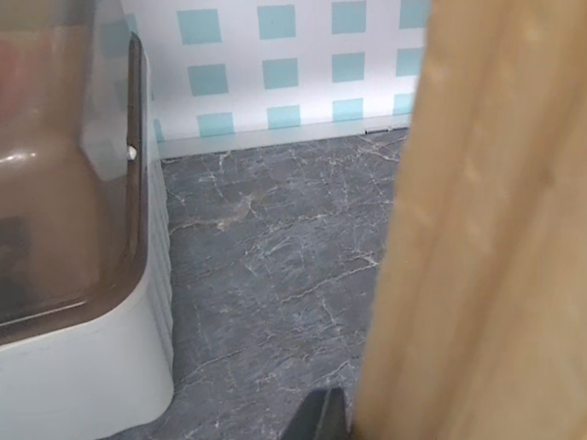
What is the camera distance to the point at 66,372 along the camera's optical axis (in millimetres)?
290

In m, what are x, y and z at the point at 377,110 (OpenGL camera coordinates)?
(0.082, 0.100, -0.542)

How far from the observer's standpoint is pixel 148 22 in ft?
1.481

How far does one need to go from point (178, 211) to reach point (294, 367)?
150 mm

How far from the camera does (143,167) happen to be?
1.000ft

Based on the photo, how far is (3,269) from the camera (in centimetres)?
24.0

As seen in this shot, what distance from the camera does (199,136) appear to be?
539 mm

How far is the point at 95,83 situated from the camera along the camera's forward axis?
0.846 feet

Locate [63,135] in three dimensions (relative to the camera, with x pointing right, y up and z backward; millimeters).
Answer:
(-78, 31, -225)

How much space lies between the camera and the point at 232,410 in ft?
1.263

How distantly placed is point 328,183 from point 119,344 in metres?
0.228

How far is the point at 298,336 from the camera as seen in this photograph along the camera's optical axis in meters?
0.408

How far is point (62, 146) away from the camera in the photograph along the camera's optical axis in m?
0.224

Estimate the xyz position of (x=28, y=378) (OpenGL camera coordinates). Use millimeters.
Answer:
(-104, -57, -286)

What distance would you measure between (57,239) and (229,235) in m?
0.221
